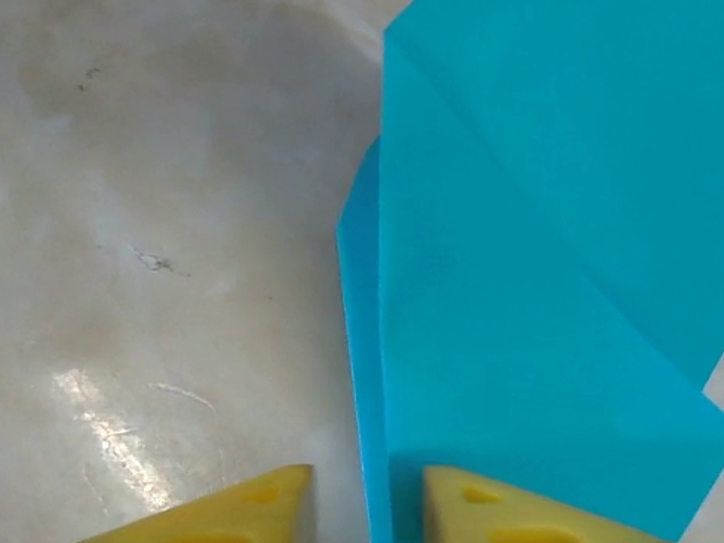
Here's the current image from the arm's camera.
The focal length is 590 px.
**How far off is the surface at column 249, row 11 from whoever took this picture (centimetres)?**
17.6 centimetres

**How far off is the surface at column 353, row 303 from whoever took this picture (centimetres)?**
13.6 centimetres

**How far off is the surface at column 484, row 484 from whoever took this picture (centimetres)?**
8.2 centimetres

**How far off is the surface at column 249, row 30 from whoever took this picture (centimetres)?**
17.3 centimetres

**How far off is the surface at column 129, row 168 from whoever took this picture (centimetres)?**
14.3 centimetres

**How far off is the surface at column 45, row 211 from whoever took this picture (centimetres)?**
13.3 centimetres

